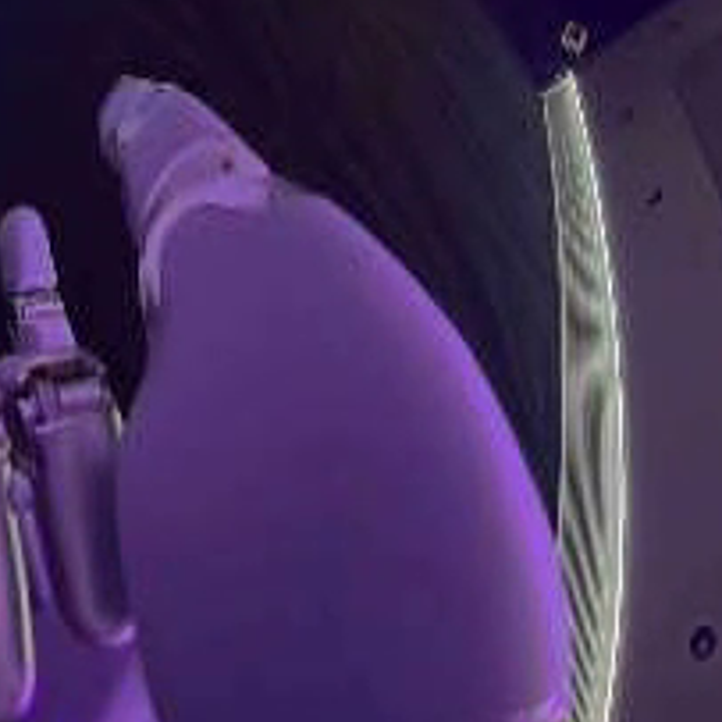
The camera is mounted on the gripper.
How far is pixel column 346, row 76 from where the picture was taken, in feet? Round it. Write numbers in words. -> four feet
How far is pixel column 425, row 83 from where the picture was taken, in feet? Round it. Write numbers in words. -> five feet
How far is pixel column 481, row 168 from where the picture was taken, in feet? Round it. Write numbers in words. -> five feet
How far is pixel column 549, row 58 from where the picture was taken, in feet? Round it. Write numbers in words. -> eight feet
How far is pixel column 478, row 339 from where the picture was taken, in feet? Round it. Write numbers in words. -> four feet
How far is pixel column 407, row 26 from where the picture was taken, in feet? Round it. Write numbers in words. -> five feet
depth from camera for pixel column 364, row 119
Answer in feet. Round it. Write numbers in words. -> four feet
